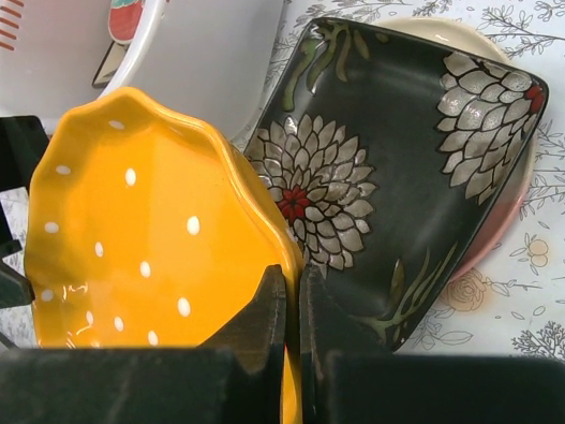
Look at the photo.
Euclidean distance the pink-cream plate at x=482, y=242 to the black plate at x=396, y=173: 73 millimeters
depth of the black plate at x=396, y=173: 290 millimeters
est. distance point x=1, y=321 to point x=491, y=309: 705 millimeters
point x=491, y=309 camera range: 256 millimeters
